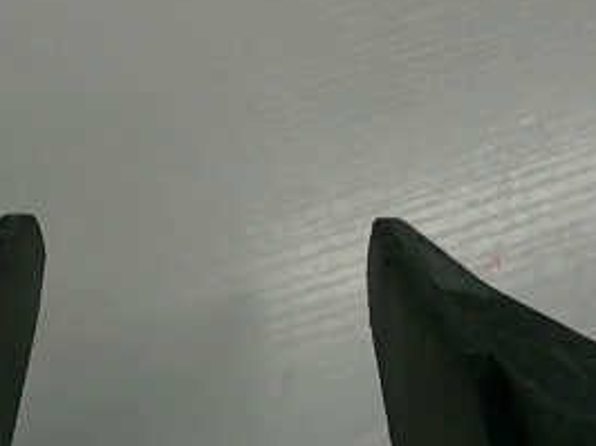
Operator: Compute the depth of the point at (348, 5) in camera coordinates.
[A] 46.0cm [B] 26.7cm
Robot: B
Operator: For this image, is the point at (146, 28) less than 10cm away from the camera?
[A] No [B] Yes
Robot: A
Operator: From the camera, how far is the point at (594, 142)?
[A] 27.2cm [B] 12.8cm [C] 39.7cm [D] 18.7cm
Robot: A
Operator: Camera distance of the point at (520, 137)?
[A] 27.0cm [B] 5.8cm [C] 12.5cm [D] 58.0cm
Robot: A
